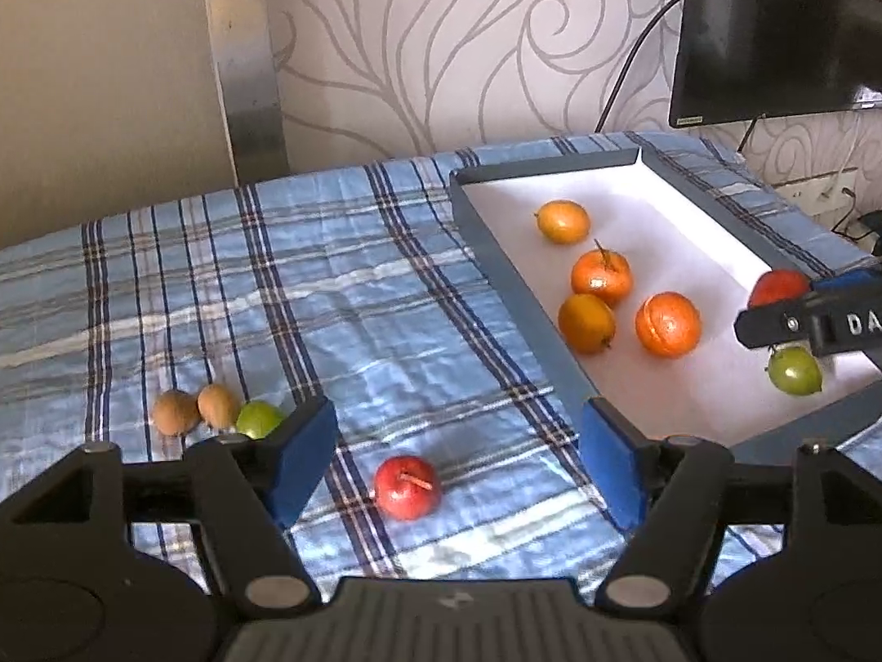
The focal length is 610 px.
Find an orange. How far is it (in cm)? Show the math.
Pixel: (666, 324)
Edge pixels: (634, 324), (701, 324)
Size in pixels = 701 - 634 = 67 px
Actual size ≈ 3.7 cm
Depth = focal length · actual size / size in pixels = 610 · 3.7 / 67 = 33.7 cm
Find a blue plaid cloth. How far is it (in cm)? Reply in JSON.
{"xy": [345, 288], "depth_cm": 40.5}
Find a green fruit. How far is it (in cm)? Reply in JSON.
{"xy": [794, 373], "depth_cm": 29.4}
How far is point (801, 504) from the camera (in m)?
0.073
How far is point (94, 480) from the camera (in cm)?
7.6
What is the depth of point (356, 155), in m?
0.656
